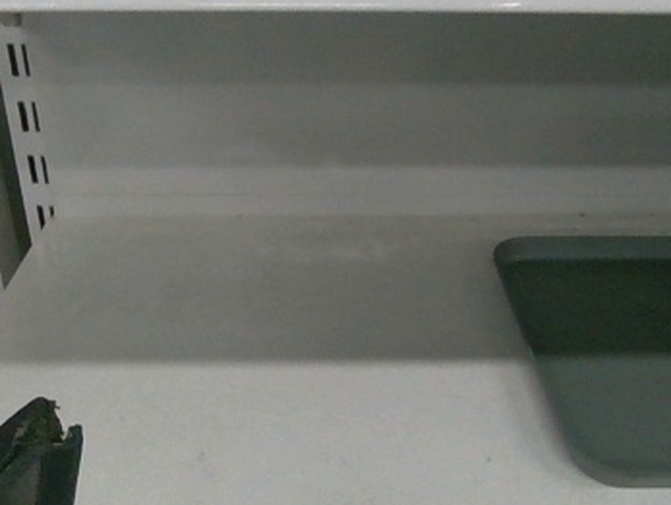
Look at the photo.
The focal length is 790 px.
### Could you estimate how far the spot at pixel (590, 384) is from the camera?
19.2 inches

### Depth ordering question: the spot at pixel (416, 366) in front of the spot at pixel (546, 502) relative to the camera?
no

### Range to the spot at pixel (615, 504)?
16.3 inches

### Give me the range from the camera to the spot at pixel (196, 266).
23.9 inches

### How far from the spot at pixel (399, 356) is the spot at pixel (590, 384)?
4.7 inches

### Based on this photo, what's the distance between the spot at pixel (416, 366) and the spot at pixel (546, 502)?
4.9 inches

